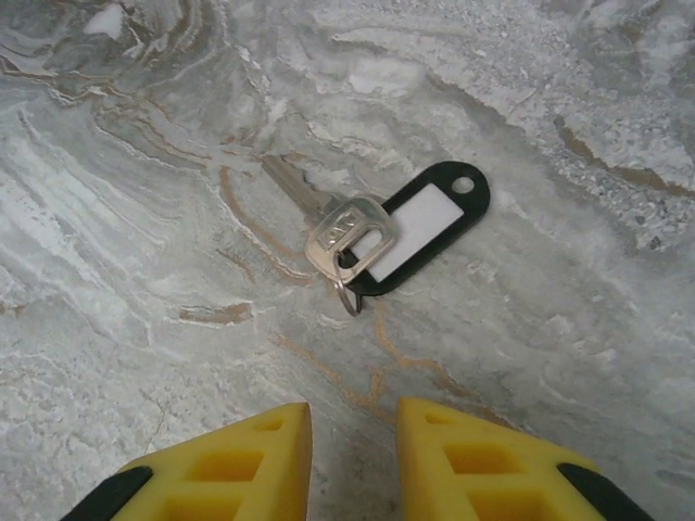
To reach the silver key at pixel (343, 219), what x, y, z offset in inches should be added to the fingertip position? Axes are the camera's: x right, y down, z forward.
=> [-0.1, -1.9, 1.1]
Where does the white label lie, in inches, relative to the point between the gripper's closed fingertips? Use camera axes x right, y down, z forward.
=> [0.8, -1.9, 1.0]
